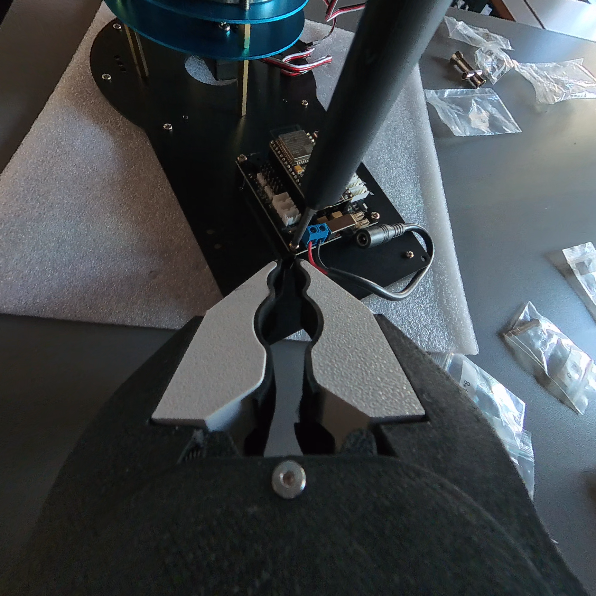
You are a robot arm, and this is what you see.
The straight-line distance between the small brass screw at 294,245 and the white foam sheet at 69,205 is 129 mm.
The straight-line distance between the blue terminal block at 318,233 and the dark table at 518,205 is 207 mm.
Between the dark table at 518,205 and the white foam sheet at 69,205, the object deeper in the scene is the dark table.
